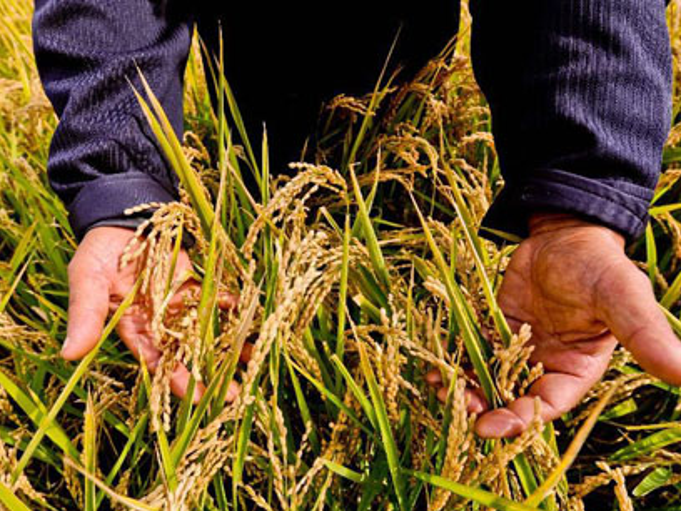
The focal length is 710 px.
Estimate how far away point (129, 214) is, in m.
0.591
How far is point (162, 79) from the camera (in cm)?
69.2
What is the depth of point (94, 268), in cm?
56.7
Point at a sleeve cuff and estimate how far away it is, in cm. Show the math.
Pixel: (571, 199)
Endpoints: (494, 202), (648, 202)
Span in pixels = 648 − 494 = 154 px
Actual span ≈ 12.0 cm
Distance from the camera = focal length × actual span / span in pixels = 710 × 12.0 / 154 = 55.3 cm
